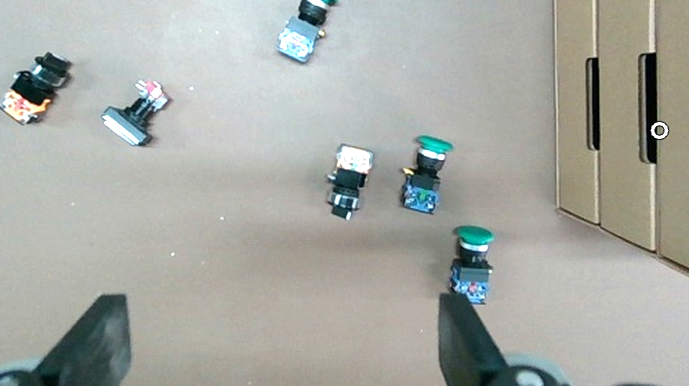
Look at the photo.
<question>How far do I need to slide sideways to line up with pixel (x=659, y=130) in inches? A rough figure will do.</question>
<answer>11 in to the right, approximately.</answer>
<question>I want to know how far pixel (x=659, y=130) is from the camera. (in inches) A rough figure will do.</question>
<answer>Looks like 16 in.</answer>
